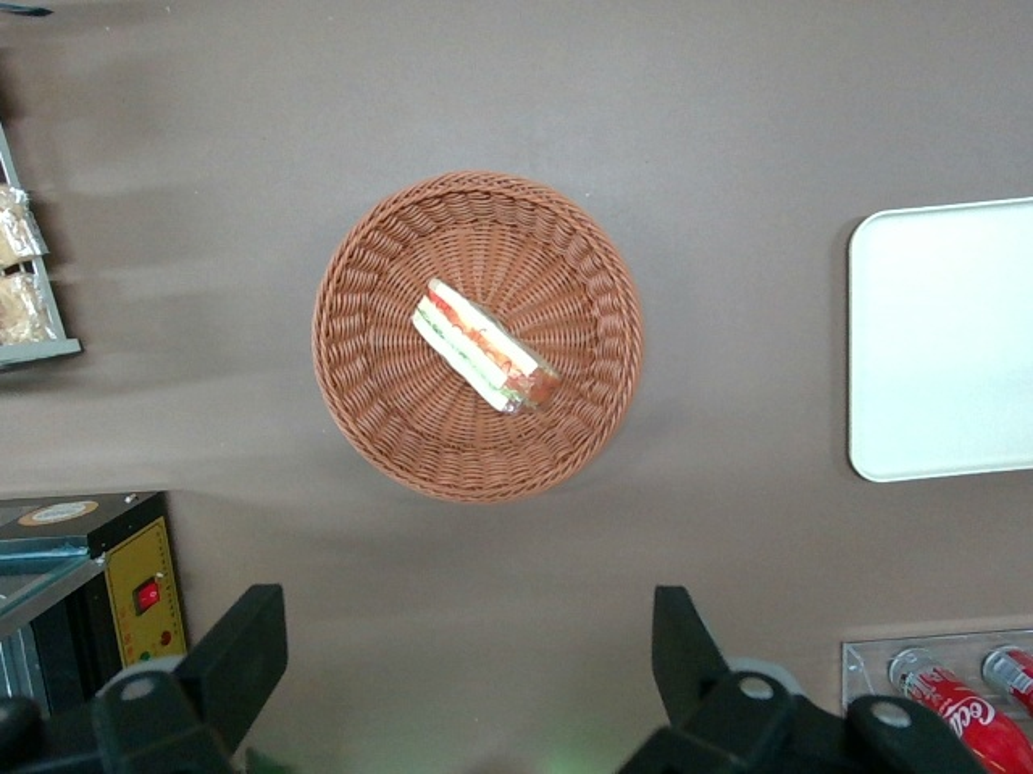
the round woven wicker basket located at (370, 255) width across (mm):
291
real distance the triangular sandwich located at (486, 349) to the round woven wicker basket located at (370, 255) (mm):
147
